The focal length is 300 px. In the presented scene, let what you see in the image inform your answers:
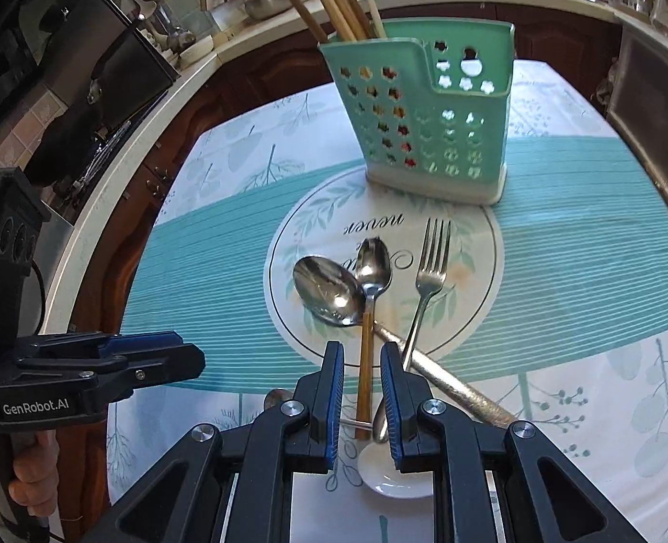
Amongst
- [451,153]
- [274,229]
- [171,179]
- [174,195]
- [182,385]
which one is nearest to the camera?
[451,153]

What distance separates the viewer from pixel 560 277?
0.600ft

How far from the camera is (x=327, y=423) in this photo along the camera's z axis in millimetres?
76

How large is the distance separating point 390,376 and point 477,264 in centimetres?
15.4

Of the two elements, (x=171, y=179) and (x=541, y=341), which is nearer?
(x=541, y=341)

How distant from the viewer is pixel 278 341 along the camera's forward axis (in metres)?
0.240

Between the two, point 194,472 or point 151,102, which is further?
point 151,102

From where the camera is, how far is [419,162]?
22.7cm

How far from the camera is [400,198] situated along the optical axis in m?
0.270

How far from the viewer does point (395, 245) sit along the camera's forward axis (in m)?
0.247

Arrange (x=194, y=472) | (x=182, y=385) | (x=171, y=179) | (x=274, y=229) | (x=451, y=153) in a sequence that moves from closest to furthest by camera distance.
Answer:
(x=194, y=472) → (x=451, y=153) → (x=182, y=385) → (x=274, y=229) → (x=171, y=179)

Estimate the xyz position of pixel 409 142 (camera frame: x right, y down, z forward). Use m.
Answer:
(0.059, -0.103, 0.217)

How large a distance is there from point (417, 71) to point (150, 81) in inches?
33.17

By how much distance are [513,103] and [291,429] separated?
17.13 inches

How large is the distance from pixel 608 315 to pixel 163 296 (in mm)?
452

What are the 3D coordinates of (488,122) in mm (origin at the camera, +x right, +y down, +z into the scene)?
(106, -107, 171)

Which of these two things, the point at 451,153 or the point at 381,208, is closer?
the point at 451,153

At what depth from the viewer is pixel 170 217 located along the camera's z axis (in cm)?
40.6

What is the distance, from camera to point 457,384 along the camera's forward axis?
0.569ft

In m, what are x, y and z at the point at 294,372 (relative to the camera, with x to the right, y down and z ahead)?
(-0.032, 0.078, 0.222)

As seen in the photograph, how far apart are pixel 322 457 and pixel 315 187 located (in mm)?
288

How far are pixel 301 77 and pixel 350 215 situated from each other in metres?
0.664

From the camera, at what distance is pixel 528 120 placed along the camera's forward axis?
27.7 centimetres
